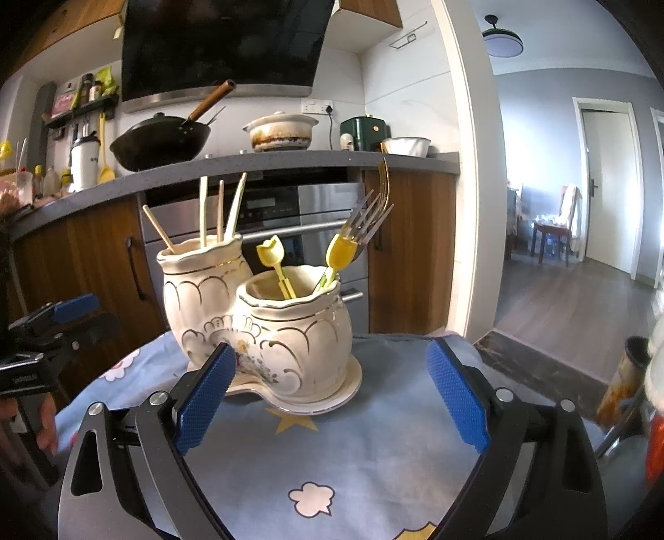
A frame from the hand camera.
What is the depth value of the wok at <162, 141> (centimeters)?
54.1
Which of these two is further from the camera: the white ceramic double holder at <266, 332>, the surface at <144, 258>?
surface at <144, 258>
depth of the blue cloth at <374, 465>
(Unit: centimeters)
15.0
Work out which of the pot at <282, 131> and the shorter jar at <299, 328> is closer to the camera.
shorter jar
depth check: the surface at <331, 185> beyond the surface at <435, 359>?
Yes.
